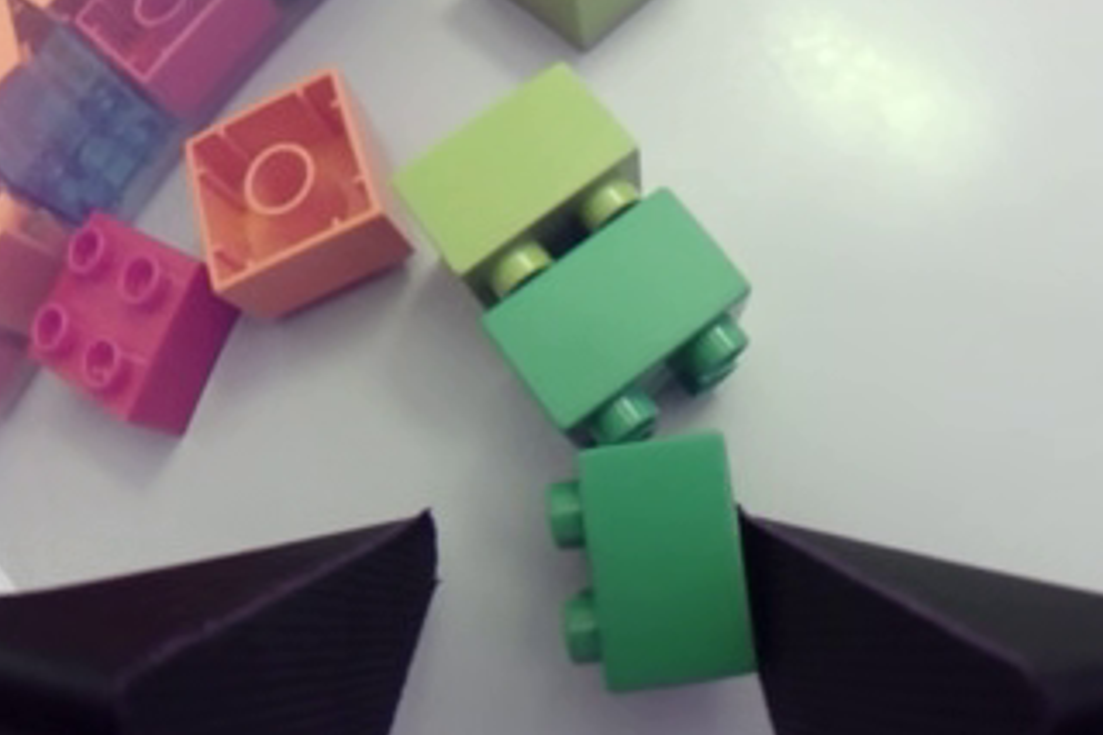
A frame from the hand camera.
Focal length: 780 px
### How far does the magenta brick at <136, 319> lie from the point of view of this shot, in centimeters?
12.4 cm

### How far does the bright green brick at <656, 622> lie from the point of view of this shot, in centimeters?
9.4 cm

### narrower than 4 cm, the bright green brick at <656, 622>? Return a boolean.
true

